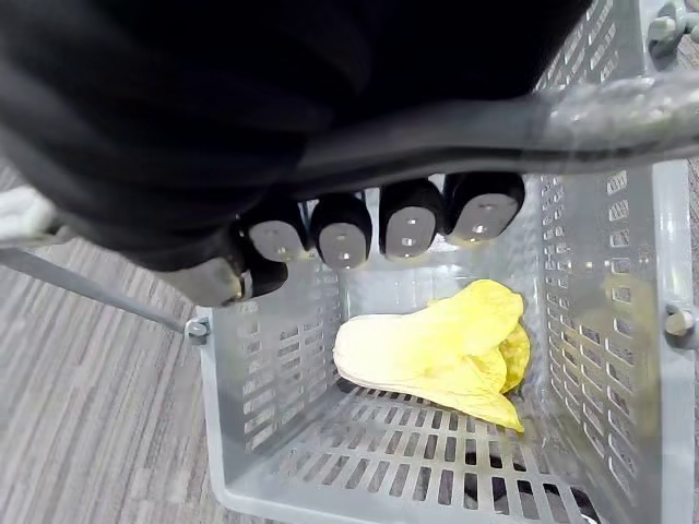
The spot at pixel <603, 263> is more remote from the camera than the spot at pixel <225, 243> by 8.7 cm.
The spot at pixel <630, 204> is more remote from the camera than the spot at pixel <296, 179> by 6.4 cm.
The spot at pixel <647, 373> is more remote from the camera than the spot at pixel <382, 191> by 4.3 cm.
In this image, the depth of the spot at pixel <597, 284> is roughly 18.1 cm.
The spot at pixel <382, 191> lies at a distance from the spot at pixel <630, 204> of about 12.3 cm.
